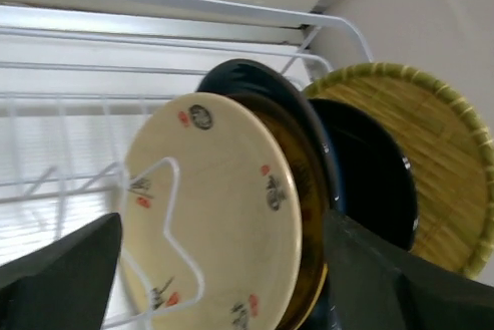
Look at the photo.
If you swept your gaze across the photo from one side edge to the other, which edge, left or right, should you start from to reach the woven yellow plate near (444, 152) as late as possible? left
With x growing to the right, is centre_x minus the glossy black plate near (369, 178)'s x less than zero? yes
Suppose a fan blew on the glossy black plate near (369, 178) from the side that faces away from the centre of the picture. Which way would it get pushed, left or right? left
